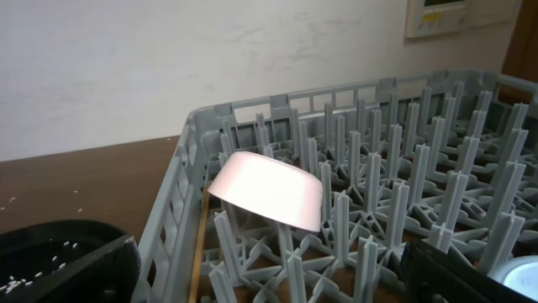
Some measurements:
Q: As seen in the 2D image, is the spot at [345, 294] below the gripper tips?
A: Yes.
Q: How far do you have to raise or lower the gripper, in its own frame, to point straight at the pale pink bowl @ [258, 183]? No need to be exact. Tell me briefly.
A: Move 2 in down.
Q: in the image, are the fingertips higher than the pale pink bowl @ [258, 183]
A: No.
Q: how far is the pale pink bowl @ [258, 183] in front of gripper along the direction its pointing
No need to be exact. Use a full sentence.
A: Counting only the direction the gripper points, the pale pink bowl @ [258, 183] is ahead of the jaw tips by 5 in.
